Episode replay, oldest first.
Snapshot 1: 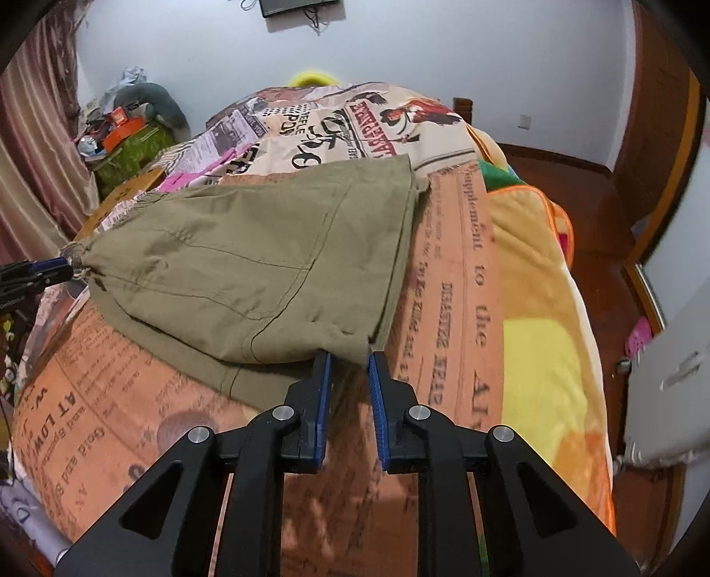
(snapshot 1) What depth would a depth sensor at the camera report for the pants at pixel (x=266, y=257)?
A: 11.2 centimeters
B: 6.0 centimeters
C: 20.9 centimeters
C
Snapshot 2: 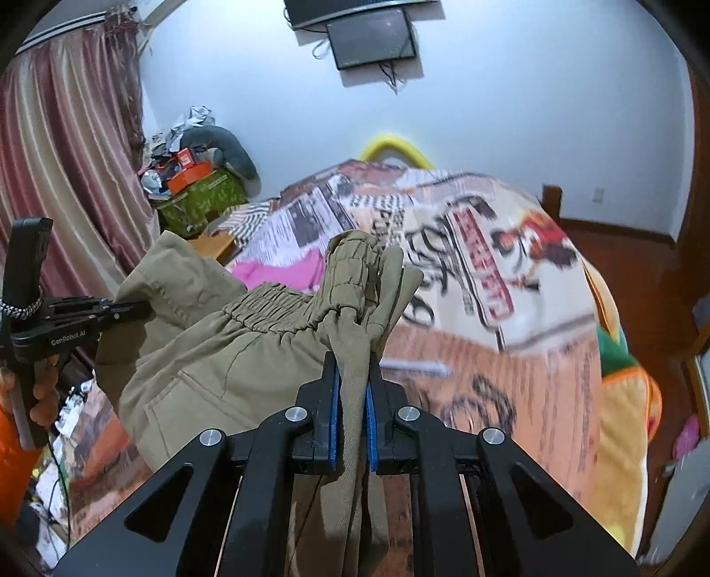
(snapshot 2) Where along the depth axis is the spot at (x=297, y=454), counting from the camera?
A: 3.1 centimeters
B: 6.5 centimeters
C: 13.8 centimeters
B
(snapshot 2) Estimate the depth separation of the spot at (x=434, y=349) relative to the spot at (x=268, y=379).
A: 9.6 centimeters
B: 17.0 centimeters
B
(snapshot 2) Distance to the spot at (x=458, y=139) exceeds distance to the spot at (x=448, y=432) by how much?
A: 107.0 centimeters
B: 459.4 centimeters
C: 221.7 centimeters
A
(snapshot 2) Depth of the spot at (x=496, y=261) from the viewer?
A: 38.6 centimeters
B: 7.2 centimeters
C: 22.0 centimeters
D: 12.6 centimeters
A
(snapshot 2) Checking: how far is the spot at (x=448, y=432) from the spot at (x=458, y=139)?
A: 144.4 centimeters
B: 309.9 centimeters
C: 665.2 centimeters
A
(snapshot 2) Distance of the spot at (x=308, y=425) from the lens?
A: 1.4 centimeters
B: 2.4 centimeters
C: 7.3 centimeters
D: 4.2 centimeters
C
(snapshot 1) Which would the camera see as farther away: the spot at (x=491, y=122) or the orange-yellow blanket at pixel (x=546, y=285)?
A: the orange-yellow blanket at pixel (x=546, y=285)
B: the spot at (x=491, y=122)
B
